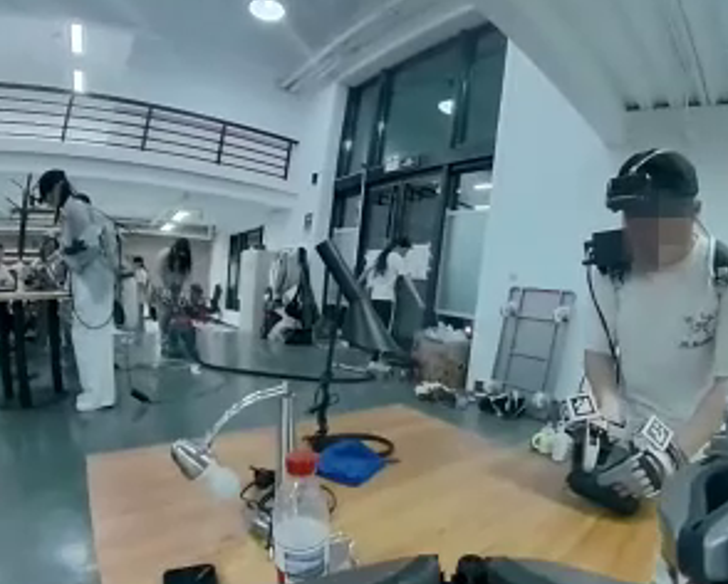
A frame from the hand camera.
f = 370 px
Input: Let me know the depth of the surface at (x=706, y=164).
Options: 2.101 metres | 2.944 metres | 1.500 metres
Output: 2.101 metres
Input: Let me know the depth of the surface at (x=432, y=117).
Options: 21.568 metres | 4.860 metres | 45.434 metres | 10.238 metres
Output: 4.860 metres
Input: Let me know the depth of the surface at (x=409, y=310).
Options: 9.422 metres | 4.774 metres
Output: 4.774 metres
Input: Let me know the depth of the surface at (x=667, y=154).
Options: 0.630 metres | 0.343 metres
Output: 0.630 metres
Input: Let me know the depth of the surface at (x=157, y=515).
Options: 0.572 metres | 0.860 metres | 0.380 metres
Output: 0.572 metres
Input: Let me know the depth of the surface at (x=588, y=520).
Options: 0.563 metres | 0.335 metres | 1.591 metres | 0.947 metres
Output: 0.563 metres
